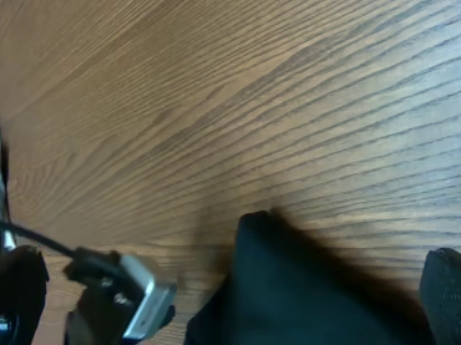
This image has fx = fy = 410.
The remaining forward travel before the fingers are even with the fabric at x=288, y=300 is 129 millimetres.
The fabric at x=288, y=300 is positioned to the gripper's right.
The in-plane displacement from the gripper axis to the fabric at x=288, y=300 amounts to 37 millimetres to the right and 157 millimetres down.
